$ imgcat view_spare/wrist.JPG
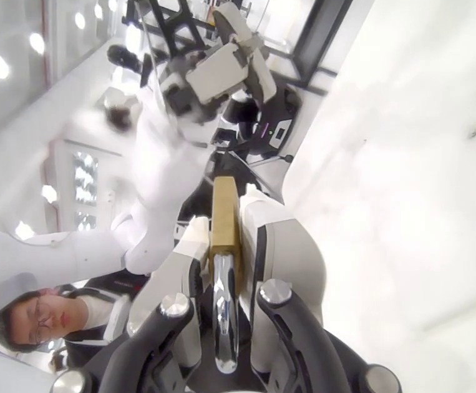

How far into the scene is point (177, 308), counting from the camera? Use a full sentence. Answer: From the lens, point (177, 308) is about 0.08 meters away.
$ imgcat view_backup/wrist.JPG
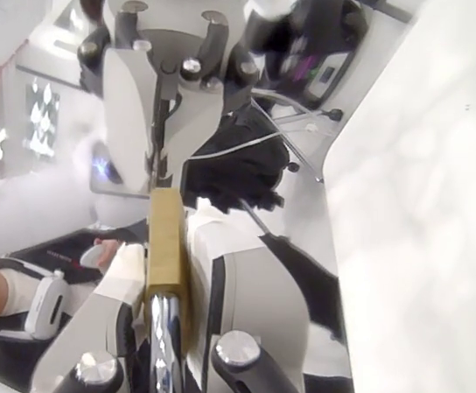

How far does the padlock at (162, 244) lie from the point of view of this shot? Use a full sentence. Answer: The camera is separated from the padlock at (162, 244) by 0.11 meters.
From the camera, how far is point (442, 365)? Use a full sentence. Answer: Point (442, 365) appears at a camera distance of 0.28 meters.
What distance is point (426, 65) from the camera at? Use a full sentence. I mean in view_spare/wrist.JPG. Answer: The distance from the camera to point (426, 65) is 0.30 meters.
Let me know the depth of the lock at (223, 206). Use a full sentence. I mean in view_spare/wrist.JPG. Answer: The picture puts the lock at (223, 206) at a depth of 0.13 meters.
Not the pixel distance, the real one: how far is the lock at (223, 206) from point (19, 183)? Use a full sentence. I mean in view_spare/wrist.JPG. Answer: Taking depth into account, the lock at (223, 206) and point (19, 183) are 4.70 meters apart.
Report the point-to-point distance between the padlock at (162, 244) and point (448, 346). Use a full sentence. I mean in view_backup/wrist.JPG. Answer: The Euclidean distance from the padlock at (162, 244) to point (448, 346) measures 0.24 meters.
